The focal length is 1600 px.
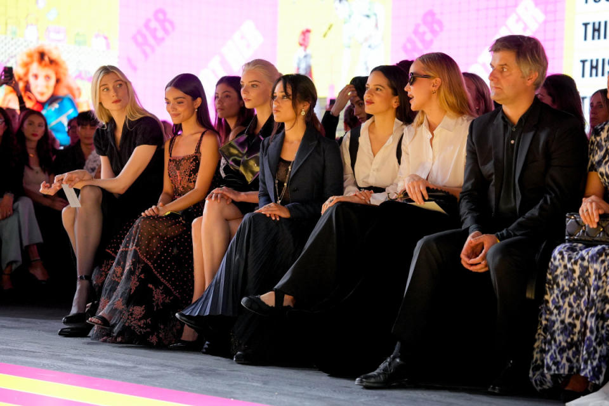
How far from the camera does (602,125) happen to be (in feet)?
20.0

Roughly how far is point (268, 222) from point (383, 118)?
0.84 meters

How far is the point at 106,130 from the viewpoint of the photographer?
9.58 metres

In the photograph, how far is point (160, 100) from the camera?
15.5 metres

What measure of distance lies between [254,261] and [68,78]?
8362 mm

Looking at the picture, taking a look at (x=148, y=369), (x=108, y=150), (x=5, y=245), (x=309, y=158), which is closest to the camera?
(x=148, y=369)

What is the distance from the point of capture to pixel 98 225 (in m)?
9.05

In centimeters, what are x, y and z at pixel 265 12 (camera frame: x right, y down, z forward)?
(-36, -175, 1474)

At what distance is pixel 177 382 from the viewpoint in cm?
585

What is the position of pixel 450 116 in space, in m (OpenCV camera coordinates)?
(0.66, -0.39, 7.23)

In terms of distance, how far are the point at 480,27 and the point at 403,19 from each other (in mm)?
1040

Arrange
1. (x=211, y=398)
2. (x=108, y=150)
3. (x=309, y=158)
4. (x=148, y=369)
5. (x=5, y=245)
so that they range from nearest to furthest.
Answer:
(x=211, y=398), (x=148, y=369), (x=309, y=158), (x=108, y=150), (x=5, y=245)

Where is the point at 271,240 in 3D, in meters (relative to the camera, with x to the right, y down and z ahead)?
(-0.15, 0.17, 7.40)

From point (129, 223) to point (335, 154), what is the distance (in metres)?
1.82

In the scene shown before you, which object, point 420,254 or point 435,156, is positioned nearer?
point 420,254

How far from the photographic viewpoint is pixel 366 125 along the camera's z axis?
788cm

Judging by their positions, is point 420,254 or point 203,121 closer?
point 420,254

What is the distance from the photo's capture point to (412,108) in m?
7.29

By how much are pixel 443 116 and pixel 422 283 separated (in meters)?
1.49

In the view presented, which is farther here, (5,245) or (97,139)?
(5,245)

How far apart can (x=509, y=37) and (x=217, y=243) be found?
6.80 feet

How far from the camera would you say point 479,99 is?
845 cm

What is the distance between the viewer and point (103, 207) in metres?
9.09
